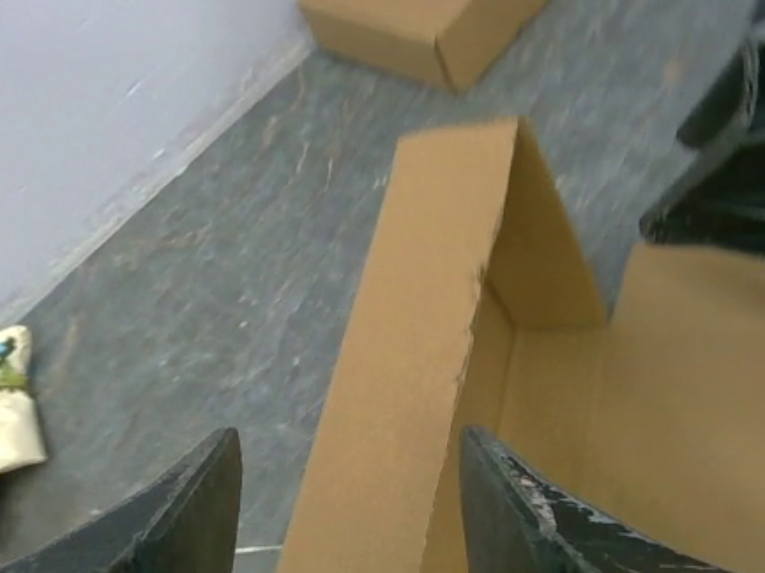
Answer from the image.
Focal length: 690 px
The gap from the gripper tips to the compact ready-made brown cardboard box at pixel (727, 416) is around 32 cm.
